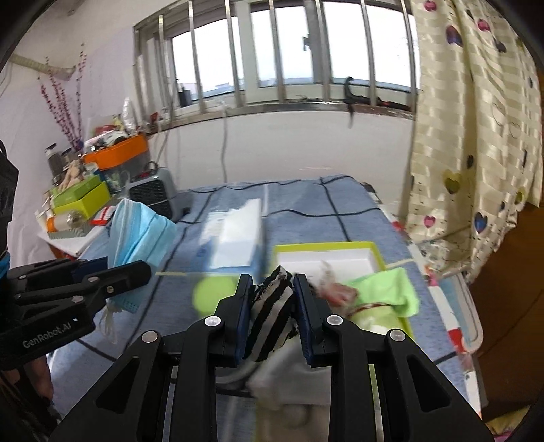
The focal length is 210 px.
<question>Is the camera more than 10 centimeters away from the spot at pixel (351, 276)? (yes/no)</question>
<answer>yes</answer>
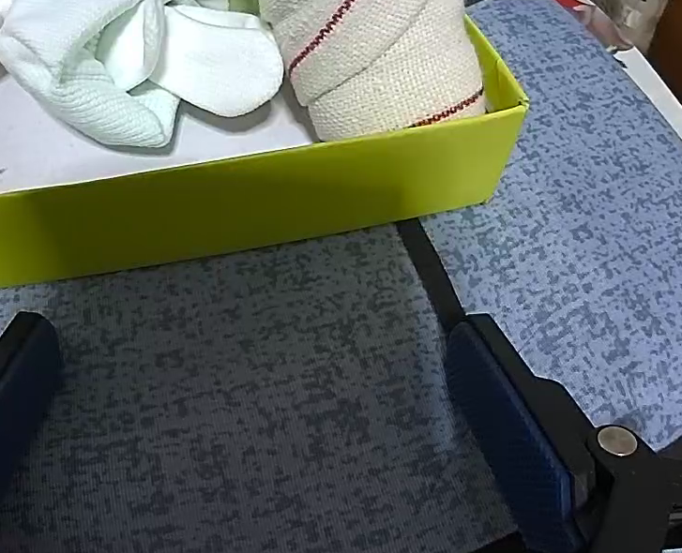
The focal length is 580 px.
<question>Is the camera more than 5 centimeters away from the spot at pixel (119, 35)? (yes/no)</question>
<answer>yes</answer>
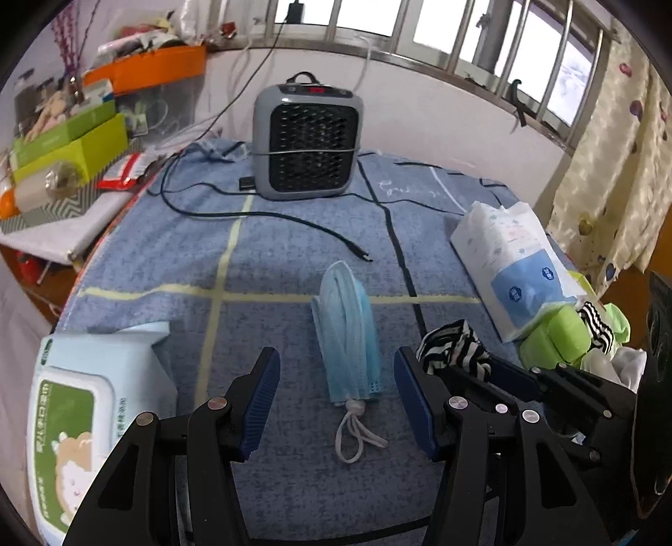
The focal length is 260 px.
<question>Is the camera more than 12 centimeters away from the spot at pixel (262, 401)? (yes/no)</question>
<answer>no</answer>
